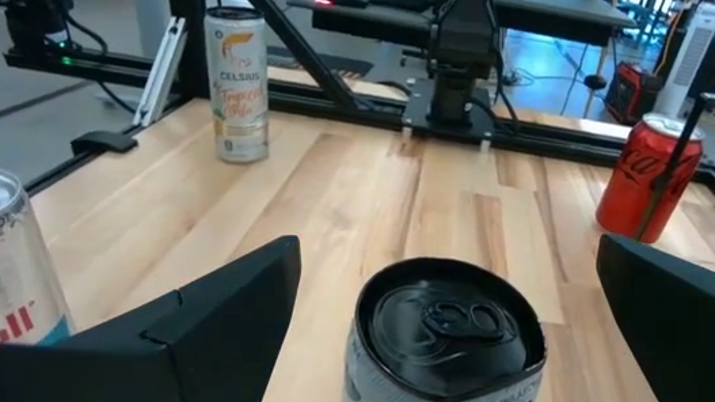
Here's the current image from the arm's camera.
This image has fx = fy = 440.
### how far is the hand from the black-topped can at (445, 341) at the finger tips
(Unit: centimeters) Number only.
3

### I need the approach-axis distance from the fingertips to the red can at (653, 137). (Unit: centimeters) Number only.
29

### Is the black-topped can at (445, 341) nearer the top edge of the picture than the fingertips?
no

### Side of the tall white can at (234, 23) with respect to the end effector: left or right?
left

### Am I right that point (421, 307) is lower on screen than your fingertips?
yes

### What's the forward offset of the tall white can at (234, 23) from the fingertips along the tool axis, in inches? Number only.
13

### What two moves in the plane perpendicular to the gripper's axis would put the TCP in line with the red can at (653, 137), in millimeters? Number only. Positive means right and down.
[+206, +52]

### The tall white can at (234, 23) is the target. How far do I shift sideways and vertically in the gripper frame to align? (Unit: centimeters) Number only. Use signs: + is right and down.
[-18, -4]

